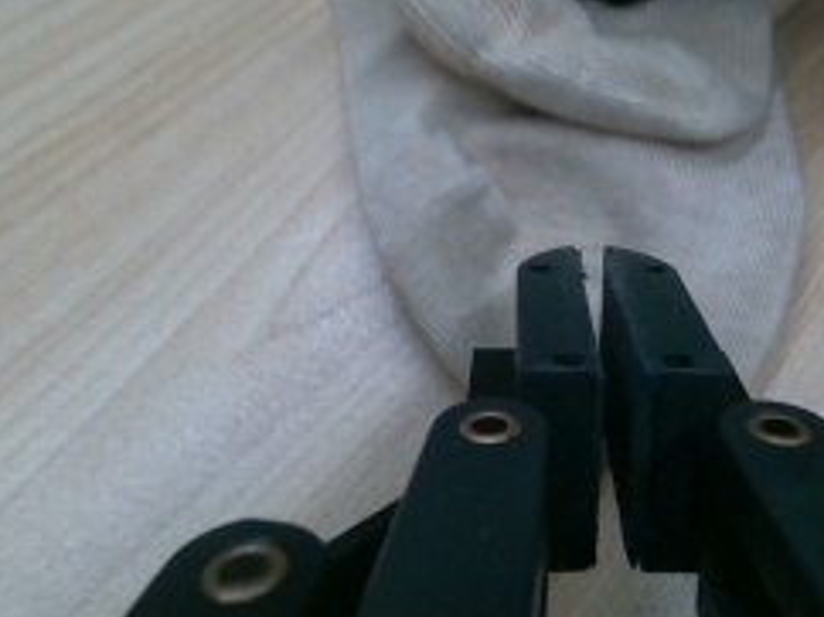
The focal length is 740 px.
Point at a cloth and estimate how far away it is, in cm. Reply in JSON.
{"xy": [563, 121], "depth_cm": 11.6}
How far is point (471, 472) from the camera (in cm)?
6.3
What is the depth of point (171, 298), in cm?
12.0
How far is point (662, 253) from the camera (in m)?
0.11
